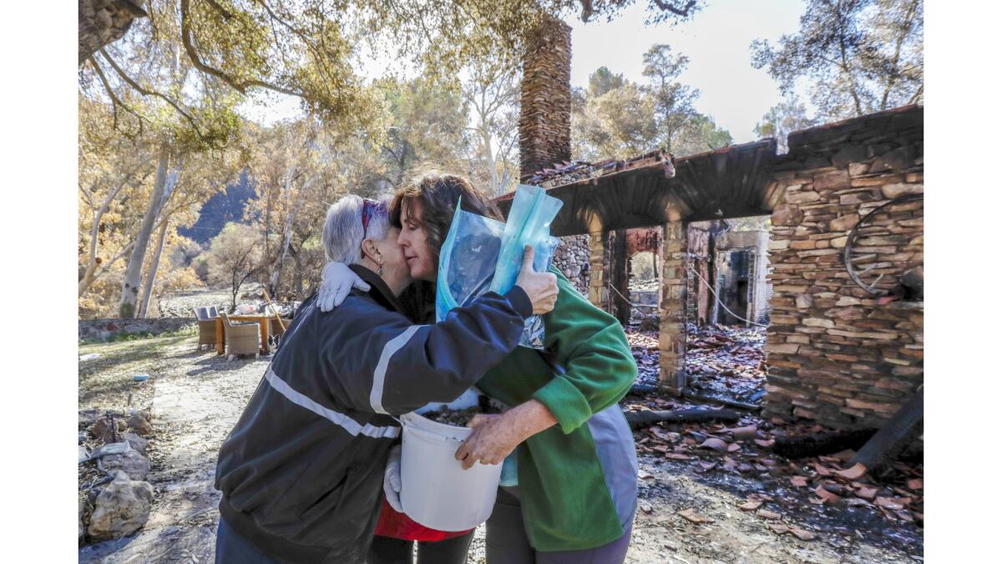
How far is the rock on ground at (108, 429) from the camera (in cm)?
444.9
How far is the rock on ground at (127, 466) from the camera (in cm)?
369.7
